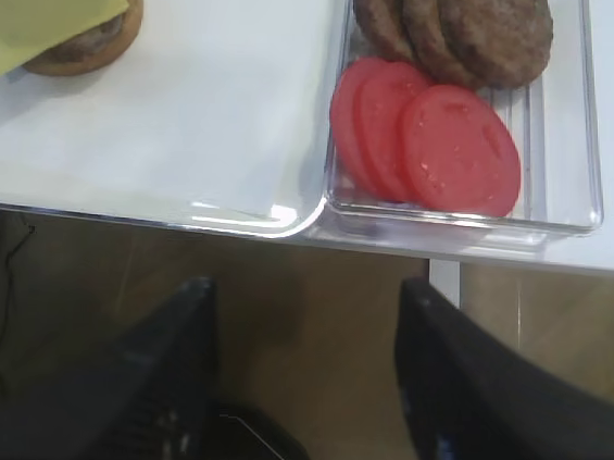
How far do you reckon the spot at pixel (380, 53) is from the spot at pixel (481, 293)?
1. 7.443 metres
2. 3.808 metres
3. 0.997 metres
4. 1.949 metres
3.
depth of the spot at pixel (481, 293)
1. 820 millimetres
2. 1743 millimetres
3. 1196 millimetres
3.
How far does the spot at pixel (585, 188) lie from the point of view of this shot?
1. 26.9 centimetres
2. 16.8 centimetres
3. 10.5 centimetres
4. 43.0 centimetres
1.
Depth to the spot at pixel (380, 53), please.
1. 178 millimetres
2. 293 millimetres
2.
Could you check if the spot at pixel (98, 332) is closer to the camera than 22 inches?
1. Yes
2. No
2.
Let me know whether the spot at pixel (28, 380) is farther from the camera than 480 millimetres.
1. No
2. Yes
2.
